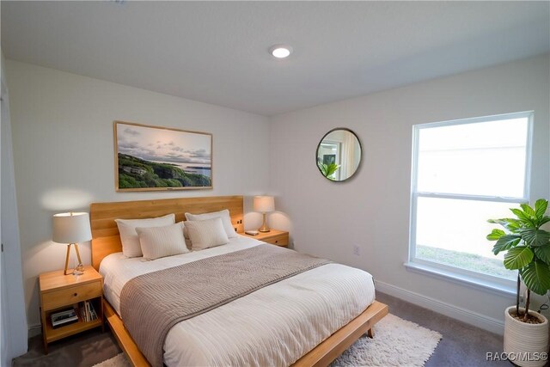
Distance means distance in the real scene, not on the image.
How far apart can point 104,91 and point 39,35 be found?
91 cm

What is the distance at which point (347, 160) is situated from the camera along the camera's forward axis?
3406 millimetres

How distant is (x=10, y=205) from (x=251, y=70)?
2.28 metres

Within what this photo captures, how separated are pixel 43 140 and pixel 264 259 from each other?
2.39 metres

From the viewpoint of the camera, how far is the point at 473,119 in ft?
8.20

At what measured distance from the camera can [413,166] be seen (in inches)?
114

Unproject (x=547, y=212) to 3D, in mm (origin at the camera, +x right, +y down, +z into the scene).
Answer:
(2230, 239, 2084)

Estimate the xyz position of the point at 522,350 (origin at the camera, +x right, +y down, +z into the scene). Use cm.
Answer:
(185, 124, 190)

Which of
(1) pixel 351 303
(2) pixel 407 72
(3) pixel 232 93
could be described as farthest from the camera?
(3) pixel 232 93

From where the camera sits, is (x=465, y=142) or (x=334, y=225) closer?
(x=465, y=142)

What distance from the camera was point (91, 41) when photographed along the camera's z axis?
192 centimetres

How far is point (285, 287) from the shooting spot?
1.97 metres

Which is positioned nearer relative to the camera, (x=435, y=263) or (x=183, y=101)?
(x=435, y=263)

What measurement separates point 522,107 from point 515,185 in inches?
27.1

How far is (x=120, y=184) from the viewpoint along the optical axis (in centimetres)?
286

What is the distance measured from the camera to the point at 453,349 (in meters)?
2.12

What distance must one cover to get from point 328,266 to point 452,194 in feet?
5.08

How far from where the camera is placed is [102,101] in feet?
8.93

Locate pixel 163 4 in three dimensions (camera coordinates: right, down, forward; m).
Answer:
(-0.66, -1.06, 1.51)

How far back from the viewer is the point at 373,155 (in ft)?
10.4

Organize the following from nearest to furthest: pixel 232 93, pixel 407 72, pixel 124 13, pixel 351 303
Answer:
pixel 124 13 < pixel 351 303 < pixel 407 72 < pixel 232 93

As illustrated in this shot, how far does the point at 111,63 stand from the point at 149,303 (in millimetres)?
2074
